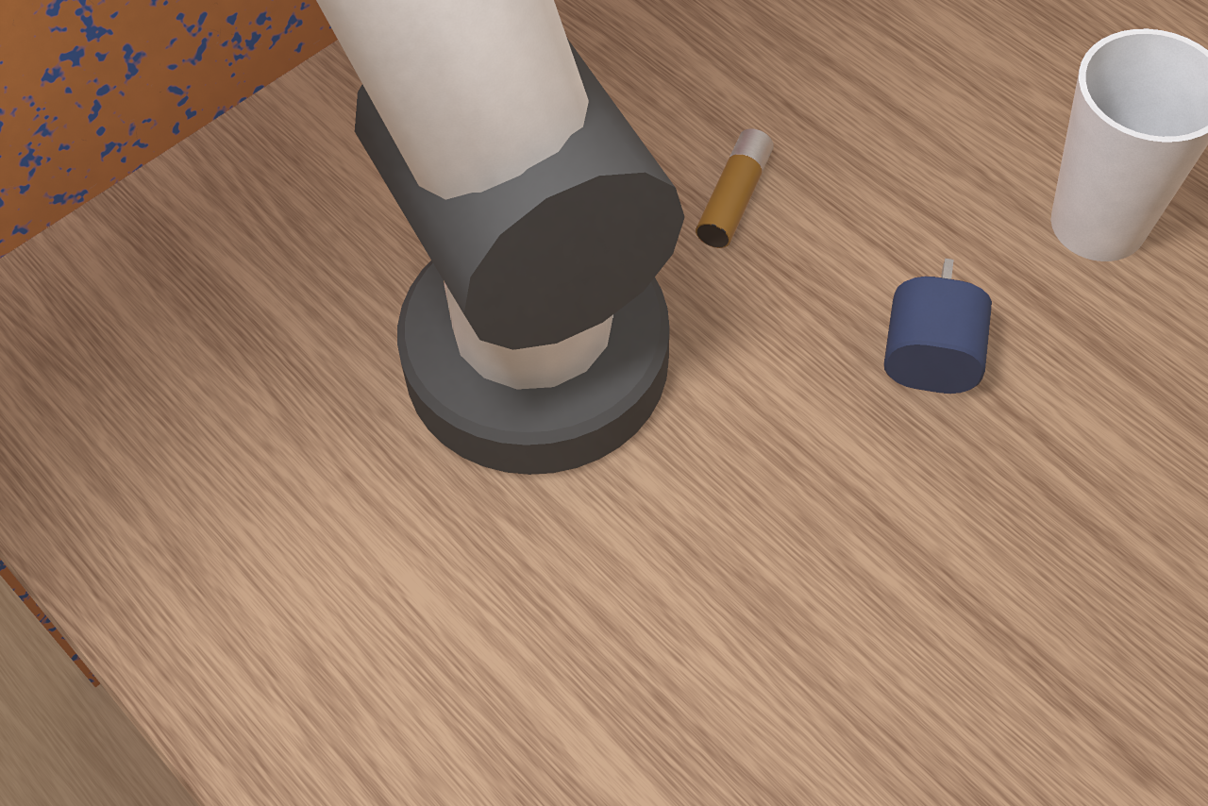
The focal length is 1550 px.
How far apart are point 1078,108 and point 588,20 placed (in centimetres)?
28.2

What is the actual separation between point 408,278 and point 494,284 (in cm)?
19.6

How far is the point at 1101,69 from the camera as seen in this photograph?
0.709m

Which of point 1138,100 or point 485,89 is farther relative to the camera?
point 1138,100

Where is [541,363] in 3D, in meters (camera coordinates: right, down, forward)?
(-0.027, -0.017, 0.668)

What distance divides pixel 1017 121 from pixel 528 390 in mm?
309

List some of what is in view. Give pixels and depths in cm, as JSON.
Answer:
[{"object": "plug", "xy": [938, 333], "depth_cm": 68.9}]

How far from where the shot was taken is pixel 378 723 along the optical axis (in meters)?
0.643

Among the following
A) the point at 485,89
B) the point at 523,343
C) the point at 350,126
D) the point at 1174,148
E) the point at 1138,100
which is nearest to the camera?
the point at 485,89

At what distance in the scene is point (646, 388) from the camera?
688mm

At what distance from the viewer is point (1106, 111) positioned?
2.410 feet

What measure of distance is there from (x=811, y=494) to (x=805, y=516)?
0.012 metres

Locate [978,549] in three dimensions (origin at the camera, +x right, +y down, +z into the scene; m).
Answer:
(0.164, 0.064, 0.678)

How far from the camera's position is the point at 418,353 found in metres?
0.696

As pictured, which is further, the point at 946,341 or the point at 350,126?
the point at 350,126

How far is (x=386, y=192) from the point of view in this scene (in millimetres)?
789

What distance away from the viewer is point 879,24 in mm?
841

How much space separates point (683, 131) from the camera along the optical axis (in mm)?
805
